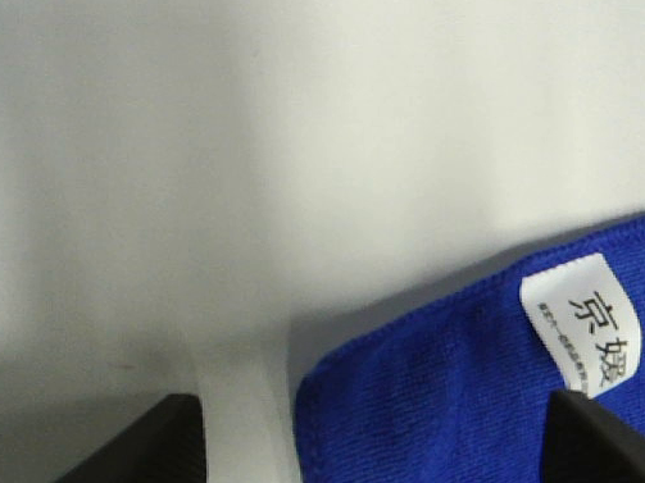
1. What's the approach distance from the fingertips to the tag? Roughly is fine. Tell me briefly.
Looks like 3 centimetres.
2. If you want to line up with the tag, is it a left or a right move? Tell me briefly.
Right, judging by the image.
